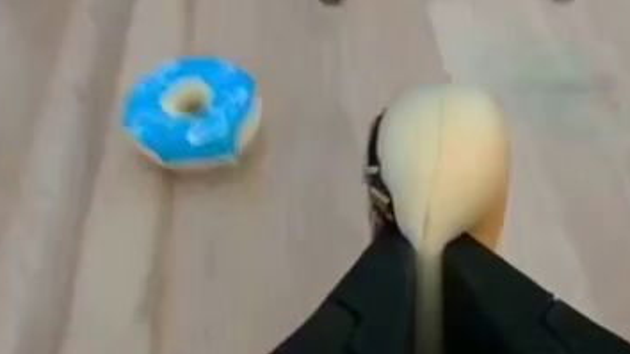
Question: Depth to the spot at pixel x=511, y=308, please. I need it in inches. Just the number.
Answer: 2.8

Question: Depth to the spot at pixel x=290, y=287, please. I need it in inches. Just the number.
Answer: 12.5

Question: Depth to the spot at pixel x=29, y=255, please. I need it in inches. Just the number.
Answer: 13.2

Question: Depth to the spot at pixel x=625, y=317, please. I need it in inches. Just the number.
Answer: 11.8

